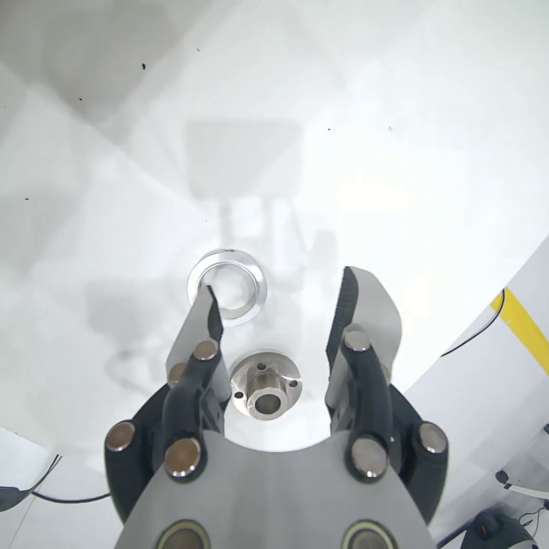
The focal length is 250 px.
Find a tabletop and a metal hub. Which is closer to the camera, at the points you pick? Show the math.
Tabletop: at (92, 130), depth ~ 13.1 cm
Metal hub: at (264, 387), depth ~ 17.1 cm
Compare the depths: 13.1 < 17.1
Closer: tabletop
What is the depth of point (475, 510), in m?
1.32
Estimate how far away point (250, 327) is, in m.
0.18
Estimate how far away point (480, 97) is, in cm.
15.3
